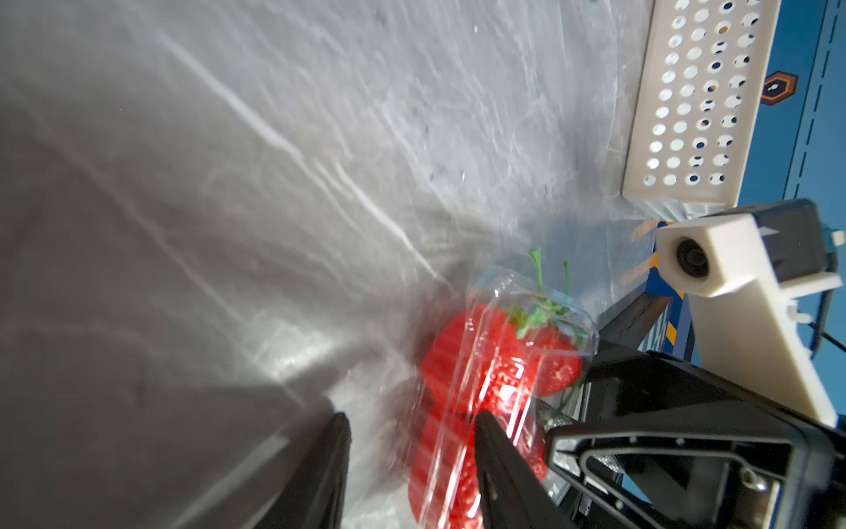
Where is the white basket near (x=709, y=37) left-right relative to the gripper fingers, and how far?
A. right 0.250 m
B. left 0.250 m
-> A
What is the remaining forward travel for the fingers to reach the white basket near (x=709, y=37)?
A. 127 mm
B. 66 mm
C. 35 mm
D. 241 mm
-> D
